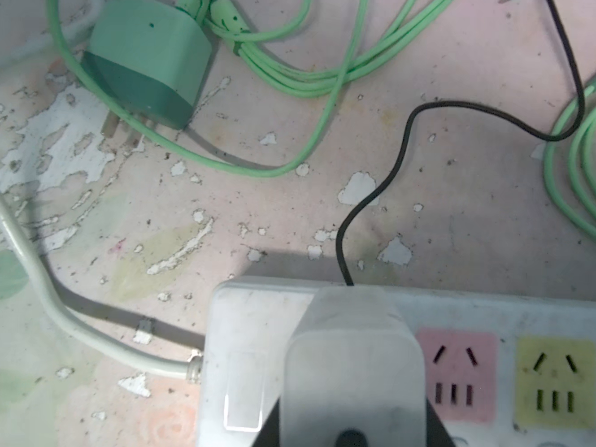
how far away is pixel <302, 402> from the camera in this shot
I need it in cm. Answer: approx. 6.3 cm
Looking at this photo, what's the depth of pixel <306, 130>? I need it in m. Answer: approx. 0.162 m
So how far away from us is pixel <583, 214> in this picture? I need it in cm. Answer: approx. 13.8 cm
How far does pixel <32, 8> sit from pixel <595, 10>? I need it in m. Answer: approx. 0.304 m
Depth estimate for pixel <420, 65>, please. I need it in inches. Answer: approx. 6.1 in
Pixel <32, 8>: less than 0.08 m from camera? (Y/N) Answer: N
